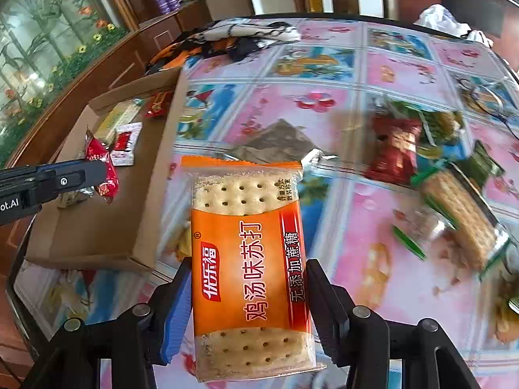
Q: what move in the camera's directions, left/right, up/down and forward/back, gets the orange cracker pack located at 251,313 to where the box located at 94,234 is? Roughly is fine.
A: Left: 181 mm, up: 9 mm and forward: 143 mm.
Q: Up or down: where is the box located at 94,234 in the image relative to the small red snack packet located at 393,164?
A: Down.
Q: The box located at 94,234 is the target. Which way does the small red snack packet located at 393,164 have to move in the image to reach it, right or left?
A: Left.
